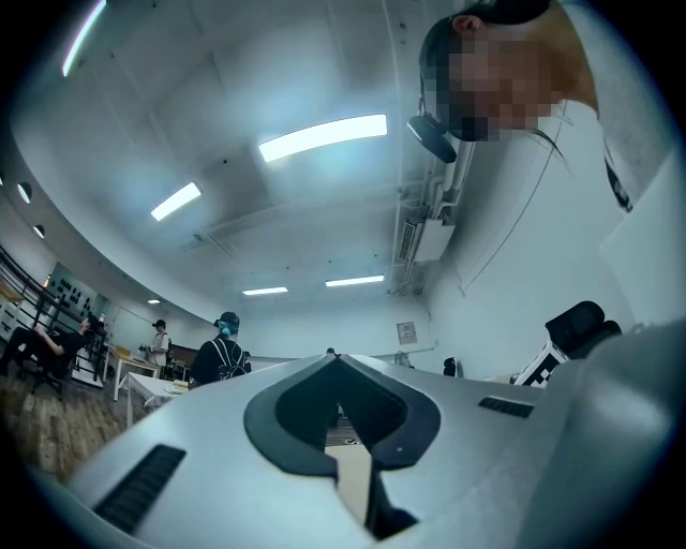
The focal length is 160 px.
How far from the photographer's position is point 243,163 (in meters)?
1.958

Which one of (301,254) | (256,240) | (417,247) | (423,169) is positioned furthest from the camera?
(301,254)

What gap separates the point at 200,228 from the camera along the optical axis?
7.111ft

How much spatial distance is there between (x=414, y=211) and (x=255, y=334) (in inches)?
215.32

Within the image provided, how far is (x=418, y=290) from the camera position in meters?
4.472

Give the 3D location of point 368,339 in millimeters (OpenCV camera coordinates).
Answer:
(725, 1759, 4159)

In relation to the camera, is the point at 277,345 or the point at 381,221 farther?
the point at 277,345

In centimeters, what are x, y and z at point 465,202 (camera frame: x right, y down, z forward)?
(189.6, -110.5, 198.5)

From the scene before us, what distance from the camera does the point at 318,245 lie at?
3.347 metres

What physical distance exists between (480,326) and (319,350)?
3.774 m

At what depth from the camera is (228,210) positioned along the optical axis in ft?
8.492

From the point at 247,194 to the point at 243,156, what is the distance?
0.670 metres

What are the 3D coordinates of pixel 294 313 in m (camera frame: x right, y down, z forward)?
(-1.467, 1.224, 4.848)

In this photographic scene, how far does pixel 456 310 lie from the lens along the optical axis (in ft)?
8.854

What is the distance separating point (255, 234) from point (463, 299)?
4.133m

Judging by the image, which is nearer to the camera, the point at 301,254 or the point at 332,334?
the point at 301,254

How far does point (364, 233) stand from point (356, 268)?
1.107 m

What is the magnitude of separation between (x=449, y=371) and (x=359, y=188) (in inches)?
143.28

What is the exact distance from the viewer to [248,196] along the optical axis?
2.415 m

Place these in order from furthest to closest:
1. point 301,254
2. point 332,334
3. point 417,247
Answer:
point 332,334, point 301,254, point 417,247

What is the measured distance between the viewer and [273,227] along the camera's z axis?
2777 millimetres

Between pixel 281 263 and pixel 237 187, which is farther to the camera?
pixel 281 263

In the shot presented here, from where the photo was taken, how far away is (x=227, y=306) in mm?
4401
